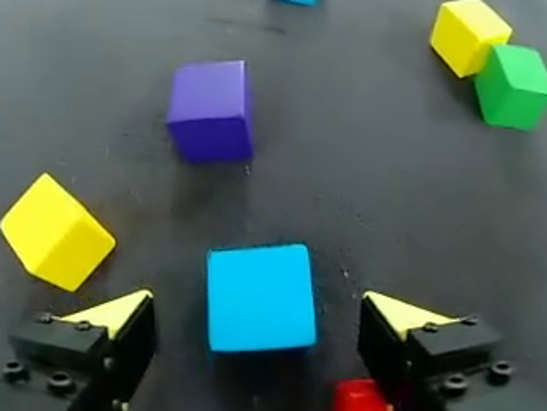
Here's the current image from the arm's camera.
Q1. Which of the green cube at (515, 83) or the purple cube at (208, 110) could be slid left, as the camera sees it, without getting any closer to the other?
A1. the purple cube

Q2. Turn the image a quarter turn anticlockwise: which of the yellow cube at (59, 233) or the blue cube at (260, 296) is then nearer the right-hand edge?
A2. the blue cube

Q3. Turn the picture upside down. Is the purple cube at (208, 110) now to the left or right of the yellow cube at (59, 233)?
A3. left

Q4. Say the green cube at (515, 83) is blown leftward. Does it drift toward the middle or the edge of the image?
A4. the middle

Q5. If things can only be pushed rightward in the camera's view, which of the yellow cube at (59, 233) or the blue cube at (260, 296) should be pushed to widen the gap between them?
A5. the blue cube

